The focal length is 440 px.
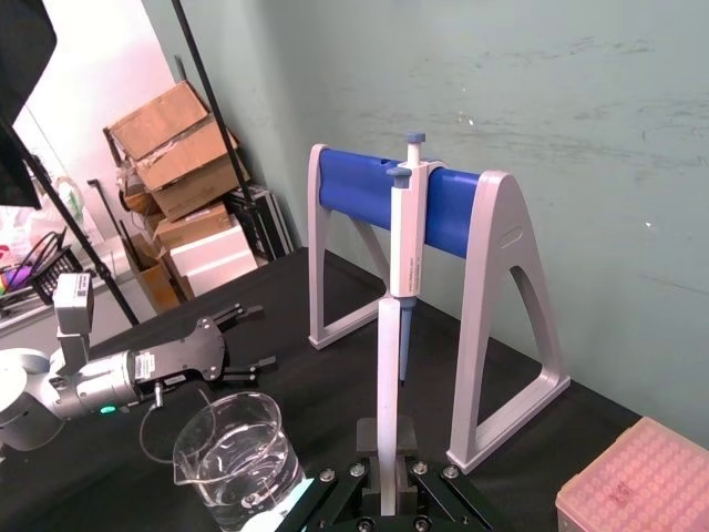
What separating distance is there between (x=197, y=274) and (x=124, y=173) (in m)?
0.47

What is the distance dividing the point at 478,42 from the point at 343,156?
0.39 m

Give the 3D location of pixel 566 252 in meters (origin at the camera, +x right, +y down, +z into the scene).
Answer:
(0.358, -0.036, 0.748)

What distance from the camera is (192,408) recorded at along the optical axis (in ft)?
1.90

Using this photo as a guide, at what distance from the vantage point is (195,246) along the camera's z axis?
1.73 m

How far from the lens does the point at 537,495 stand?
38.2cm

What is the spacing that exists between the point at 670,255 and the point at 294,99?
3.509ft

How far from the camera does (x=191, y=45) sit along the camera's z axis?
1.02 metres

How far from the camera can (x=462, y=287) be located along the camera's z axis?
3.391ft

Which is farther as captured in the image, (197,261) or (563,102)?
(197,261)

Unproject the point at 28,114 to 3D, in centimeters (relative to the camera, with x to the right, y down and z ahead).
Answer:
(-155.3, -74.5, 203.3)

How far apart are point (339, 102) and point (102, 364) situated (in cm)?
87.5

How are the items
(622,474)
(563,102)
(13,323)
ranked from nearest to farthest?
(622,474) < (563,102) < (13,323)

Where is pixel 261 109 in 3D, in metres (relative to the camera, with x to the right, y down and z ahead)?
(-0.342, -0.580, 1.538)

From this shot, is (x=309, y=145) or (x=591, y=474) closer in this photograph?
(x=591, y=474)

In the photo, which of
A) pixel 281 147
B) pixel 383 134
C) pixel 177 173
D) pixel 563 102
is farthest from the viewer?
pixel 177 173

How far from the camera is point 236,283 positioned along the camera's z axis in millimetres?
873

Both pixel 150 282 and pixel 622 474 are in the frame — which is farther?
pixel 150 282

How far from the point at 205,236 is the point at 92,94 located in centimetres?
106.4

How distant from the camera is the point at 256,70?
4.706 feet

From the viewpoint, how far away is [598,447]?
407 mm

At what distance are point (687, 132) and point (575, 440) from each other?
0.40m

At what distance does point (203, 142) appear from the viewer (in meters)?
1.70
